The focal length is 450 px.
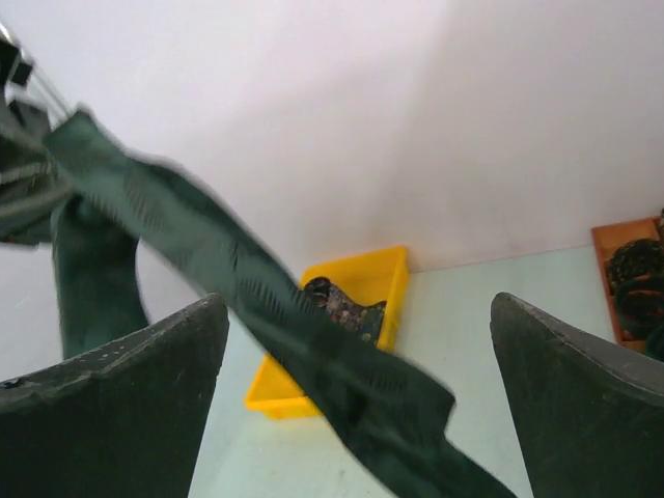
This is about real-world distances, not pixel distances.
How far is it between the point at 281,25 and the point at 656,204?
676 millimetres

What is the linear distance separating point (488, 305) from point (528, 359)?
69.5 centimetres

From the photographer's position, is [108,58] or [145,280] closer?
[108,58]

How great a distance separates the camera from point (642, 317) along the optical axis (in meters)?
0.54

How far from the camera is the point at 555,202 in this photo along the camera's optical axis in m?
0.75

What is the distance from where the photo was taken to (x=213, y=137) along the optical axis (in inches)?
35.34

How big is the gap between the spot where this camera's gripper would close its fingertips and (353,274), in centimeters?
83.4

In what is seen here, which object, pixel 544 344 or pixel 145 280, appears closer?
pixel 544 344

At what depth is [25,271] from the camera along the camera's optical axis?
876 mm

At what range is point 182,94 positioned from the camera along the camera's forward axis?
859 mm

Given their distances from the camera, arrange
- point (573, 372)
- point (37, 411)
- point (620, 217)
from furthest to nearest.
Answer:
point (620, 217) > point (573, 372) > point (37, 411)

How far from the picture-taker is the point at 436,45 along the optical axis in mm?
658

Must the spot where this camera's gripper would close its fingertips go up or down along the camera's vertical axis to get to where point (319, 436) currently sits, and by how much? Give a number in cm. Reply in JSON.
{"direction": "down", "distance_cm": 28.0}

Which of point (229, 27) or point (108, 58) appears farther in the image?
point (108, 58)

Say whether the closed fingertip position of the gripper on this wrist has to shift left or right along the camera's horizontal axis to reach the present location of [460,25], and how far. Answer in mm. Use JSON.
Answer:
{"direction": "right", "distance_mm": 177}

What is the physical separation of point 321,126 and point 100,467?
0.77 meters

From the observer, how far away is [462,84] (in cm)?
68.1

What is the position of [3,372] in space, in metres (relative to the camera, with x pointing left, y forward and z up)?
(0.583, 0.823, -0.221)

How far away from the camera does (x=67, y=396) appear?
0.07m

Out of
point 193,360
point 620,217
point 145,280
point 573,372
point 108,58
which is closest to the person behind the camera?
point 573,372

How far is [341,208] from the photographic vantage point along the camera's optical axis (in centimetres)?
90.8

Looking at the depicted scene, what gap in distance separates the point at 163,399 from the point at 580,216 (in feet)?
2.65

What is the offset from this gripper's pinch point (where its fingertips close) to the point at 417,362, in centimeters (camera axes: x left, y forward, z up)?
(-13.5, 58.9, -17.2)

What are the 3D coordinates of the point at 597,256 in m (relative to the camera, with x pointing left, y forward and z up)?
(-0.455, 0.736, -0.013)

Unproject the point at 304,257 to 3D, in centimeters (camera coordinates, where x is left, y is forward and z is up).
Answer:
(6.1, 103.2, -2.0)

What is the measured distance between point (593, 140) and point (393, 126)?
1.044ft

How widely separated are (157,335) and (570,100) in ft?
2.32
